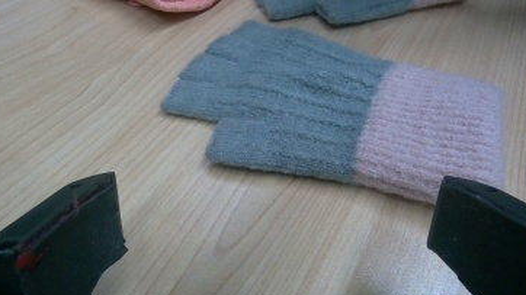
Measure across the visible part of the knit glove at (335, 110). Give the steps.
Actual span ~ 15.7 cm
Opposite edges: (177, 81), (502, 142)
Span in pixels = sqrt((502 - 177)**2 + (142 - 81)**2) = 331 px
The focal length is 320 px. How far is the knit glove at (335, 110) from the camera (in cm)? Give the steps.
Depth = focal length * actual span / span in pixels = 320 * 15.7 / 331 = 15.2 cm
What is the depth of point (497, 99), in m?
0.143
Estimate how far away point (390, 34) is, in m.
0.214
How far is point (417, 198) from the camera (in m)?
0.128
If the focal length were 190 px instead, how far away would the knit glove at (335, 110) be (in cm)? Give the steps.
Depth = focal length * actual span / span in pixels = 190 * 15.7 / 331 = 9.0 cm
